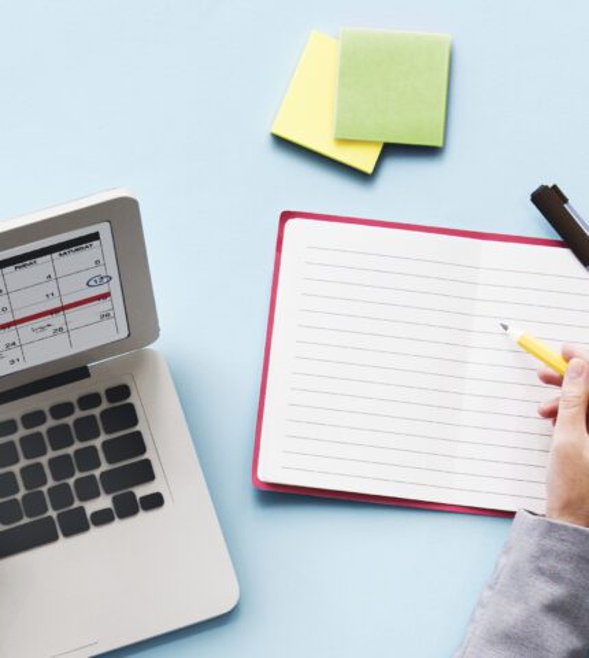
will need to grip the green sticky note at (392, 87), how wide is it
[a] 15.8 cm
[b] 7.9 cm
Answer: b
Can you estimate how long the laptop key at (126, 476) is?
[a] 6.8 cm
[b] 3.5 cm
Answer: b
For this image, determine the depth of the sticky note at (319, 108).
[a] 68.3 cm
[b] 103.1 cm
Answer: b
